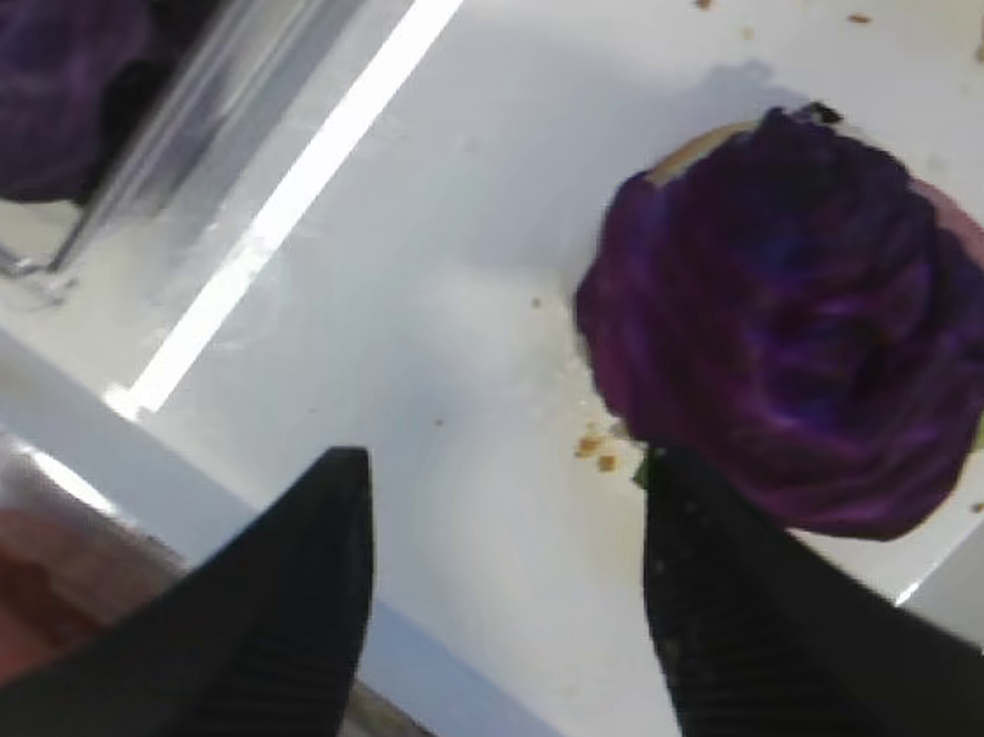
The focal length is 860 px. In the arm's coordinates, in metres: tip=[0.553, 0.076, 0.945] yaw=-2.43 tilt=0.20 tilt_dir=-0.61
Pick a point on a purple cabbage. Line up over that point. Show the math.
Purple cabbage: pixel (800, 314)
Spot straight below the gripper: (524, 342)
Offset right in the picture ≈ 0.057 m
Offset up in the picture ≈ 0.016 m
Picture right, in the arm's axes = (cos(yaw), sin(yaw)) = (cos(-2.43), sin(-2.43)) = (-0.757, -0.653)
Picture up, in the arm's axes = (-sin(yaw), cos(yaw)) = (0.653, -0.757)
Move = offset right * picture right + offset up * picture up = 0.057 * (-0.757, -0.653) + 0.016 * (0.653, -0.757) = (-0.033, -0.049) m
New position = tip + move = (0.553, 0.076) + (-0.033, -0.049) = (0.520, 0.027) m
Length of the move = sqrt((-0.033)^2 + (-0.049)^2) = 0.059 m
Lined up to begin with (within 0.02 m)? 0.059 >= 0.02, so no
